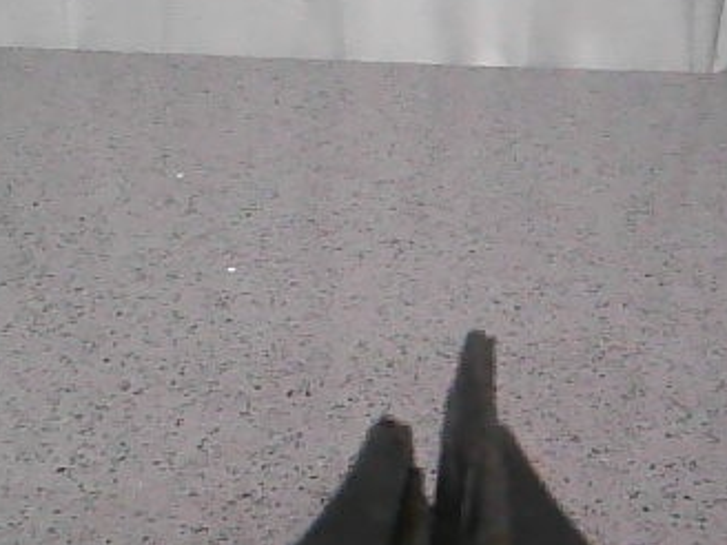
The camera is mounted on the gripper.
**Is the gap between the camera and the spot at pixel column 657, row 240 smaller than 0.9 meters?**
Yes.

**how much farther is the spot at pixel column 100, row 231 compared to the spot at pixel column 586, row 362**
From the camera, the spot at pixel column 100, row 231 is more distant than the spot at pixel column 586, row 362 by 0.094 meters.

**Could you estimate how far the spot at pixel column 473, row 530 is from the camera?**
The range from the camera to the spot at pixel column 473, row 530 is 0.097 meters.

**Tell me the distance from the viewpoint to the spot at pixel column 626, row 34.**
Seen from the camera, the spot at pixel column 626, row 34 lies at a depth of 0.743 meters.

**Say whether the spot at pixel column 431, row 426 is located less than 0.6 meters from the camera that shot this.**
Yes.

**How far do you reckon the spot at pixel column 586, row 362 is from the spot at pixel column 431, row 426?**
The segment joining the spot at pixel column 586, row 362 and the spot at pixel column 431, row 426 has a length of 0.080 meters.

